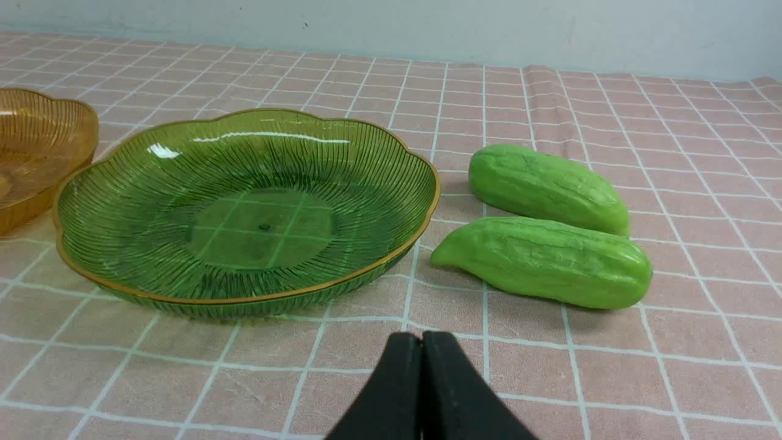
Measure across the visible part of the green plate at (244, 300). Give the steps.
True size ≈ 24.3 cm
Edge pixels: (56, 241), (440, 187)
Size in the image = √((440 − 56)² + (241 − 187)²) = 388 px
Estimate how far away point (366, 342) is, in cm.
31.8
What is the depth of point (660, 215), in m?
0.447
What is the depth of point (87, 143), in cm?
44.1
